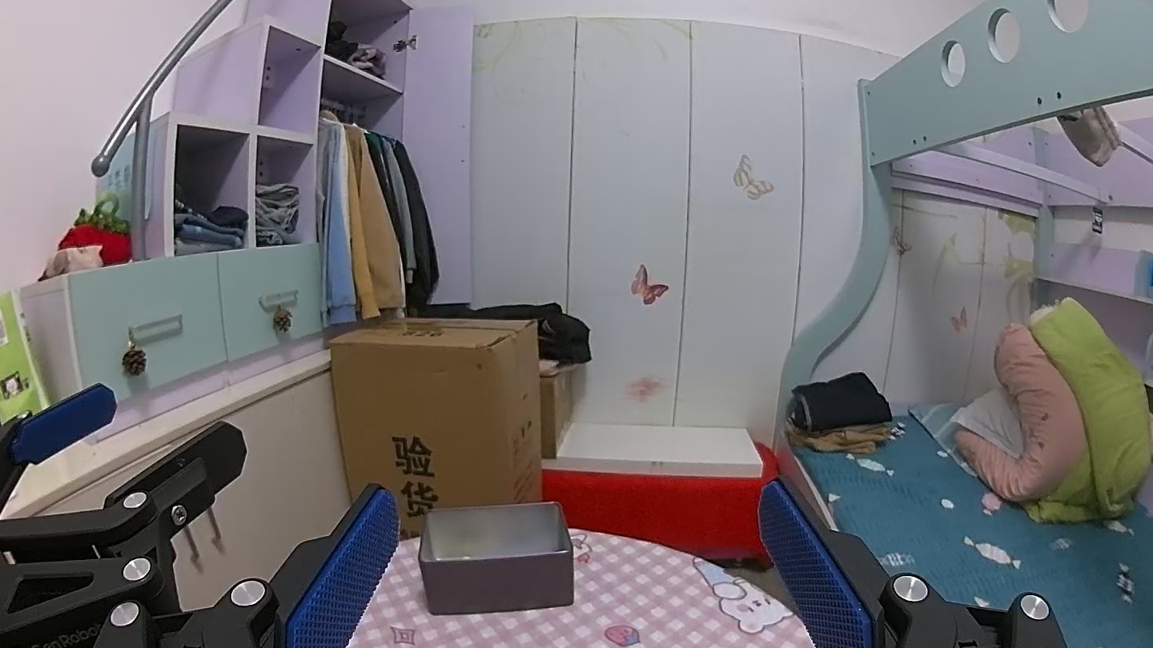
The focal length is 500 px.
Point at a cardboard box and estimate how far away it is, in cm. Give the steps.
Location: (557, 387)
Edges: (549, 458), (559, 368)
Span in pixels = sqrt((559 - 549)^2 + (458 - 368)^2) = 91 px
Real span ≈ 27.7 cm
Distance from the camera = focal length * real span / span in pixels = 500 * 27.7 / 91 = 152.2 cm
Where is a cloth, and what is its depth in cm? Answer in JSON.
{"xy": [842, 402], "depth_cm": 139.7}
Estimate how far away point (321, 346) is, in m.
1.222
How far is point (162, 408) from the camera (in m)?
0.712
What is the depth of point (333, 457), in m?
1.139
